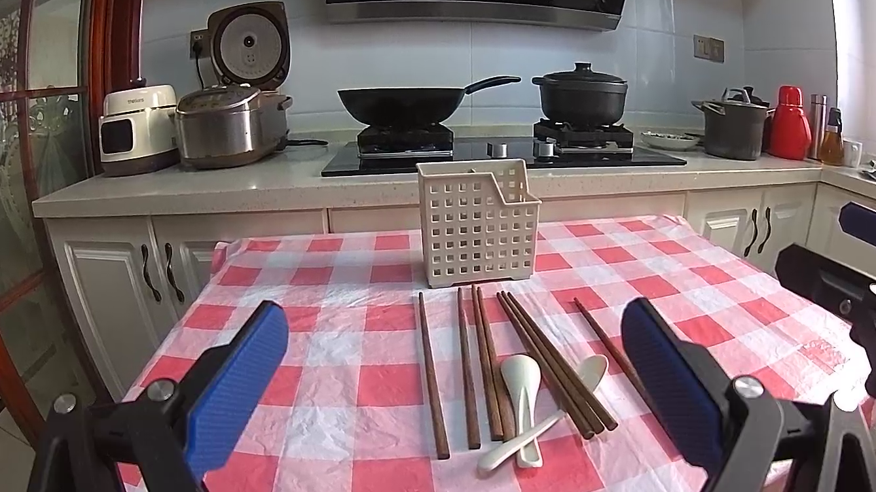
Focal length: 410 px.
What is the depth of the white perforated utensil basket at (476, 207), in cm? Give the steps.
Physical size ≈ 14.7 cm
Opposite edges: (421, 225), (537, 217)
Size in the image = √((537 − 421)² + (225 − 217)²) = 116 px
Distance = focal length × physical size ÷ size in the image = 410 × 14.7 ÷ 116 = 52.0 cm
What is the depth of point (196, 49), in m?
1.069
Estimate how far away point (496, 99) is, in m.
1.278
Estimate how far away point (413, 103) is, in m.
0.853
